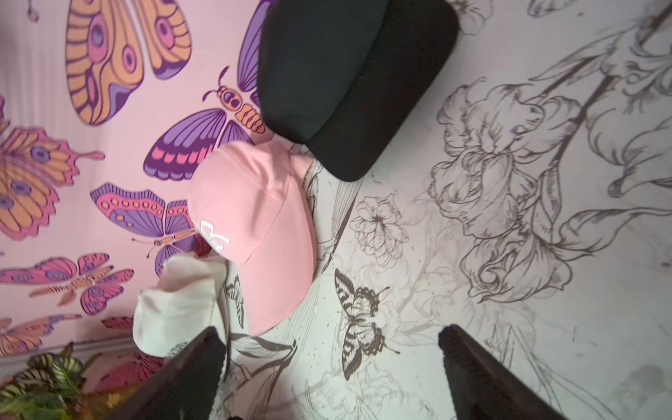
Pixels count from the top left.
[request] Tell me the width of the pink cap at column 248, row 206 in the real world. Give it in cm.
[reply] About 13 cm, judging by the image.
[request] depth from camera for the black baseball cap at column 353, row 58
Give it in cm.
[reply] 23 cm, roughly.
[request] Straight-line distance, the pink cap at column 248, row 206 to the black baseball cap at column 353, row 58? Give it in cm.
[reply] 17 cm
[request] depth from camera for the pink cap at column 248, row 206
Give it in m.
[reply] Estimated at 0.25 m.
